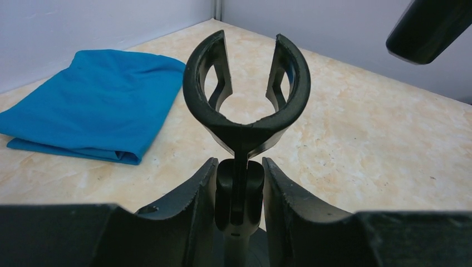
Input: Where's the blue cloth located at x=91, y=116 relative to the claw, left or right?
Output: Left, judging by the image.
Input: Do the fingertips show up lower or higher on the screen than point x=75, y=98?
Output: The fingertips are lower in the image.
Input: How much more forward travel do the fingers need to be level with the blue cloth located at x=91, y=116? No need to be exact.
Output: About 15 cm, forward only.
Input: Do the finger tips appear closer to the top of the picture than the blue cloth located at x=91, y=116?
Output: No.
